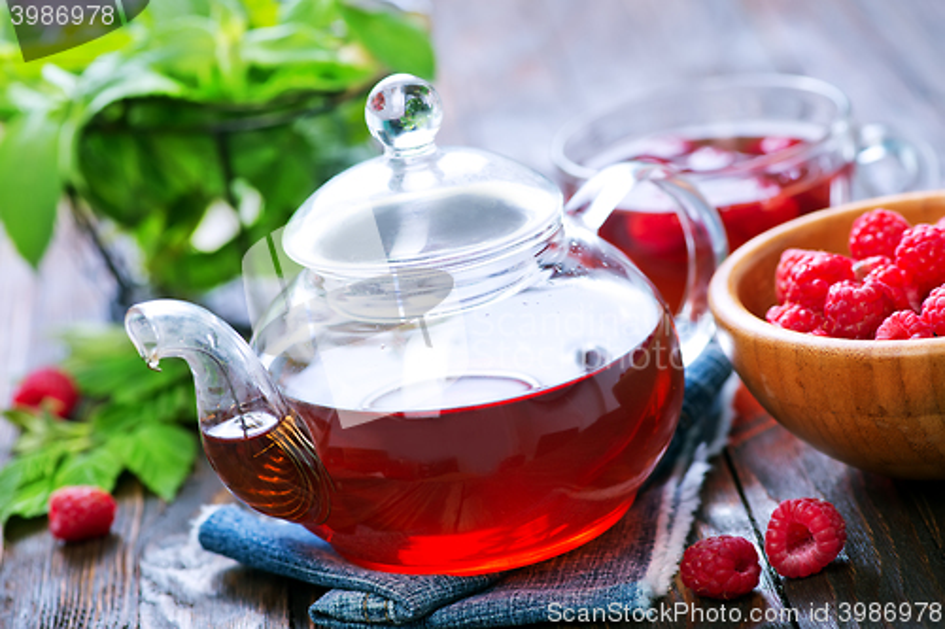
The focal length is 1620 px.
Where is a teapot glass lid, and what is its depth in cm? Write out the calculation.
Pixel: (420, 199)
Endpoints: (293, 216), (554, 186)
Size in the image = sqrt((554 - 293)^2 + (216 - 186)^2) = 263 px
Physical size ≈ 7.5 cm
Distance = focal length * physical size / size in the image = 1620 * 7.5 / 263 = 46.2 cm
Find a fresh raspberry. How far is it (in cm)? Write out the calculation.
Pixel: (804, 537)
Endpoints: (772, 565), (836, 510)
Size in the image = sqrt((836 - 772)^2 + (565 - 510)^2) = 84 px
Physical size ≈ 2.4 cm
Distance = focal length * physical size / size in the image = 1620 * 2.4 / 84 = 46.3 cm
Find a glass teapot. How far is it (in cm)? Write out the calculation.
Pixel: (448, 354)
Endpoints: (199, 410), (704, 303)
Size in the image = sqrt((704 - 199)^2 + (410 - 303)^2) = 516 px
Physical size ≈ 14.6 cm
Distance = focal length * physical size / size in the image = 1620 * 14.6 / 516 = 45.8 cm
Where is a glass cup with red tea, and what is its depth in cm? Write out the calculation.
Pixel: (734, 161)
Endpoints: (560, 176), (923, 146)
Size in the image = sqrt((923 - 560)^2 + (176 - 146)^2) = 364 px
Physical size ≈ 14.3 cm
Distance = focal length * physical size / size in the image = 1620 * 14.3 / 364 = 63.6 cm
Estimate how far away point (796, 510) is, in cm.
45.7
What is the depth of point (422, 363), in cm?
45.3
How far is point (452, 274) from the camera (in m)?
0.45
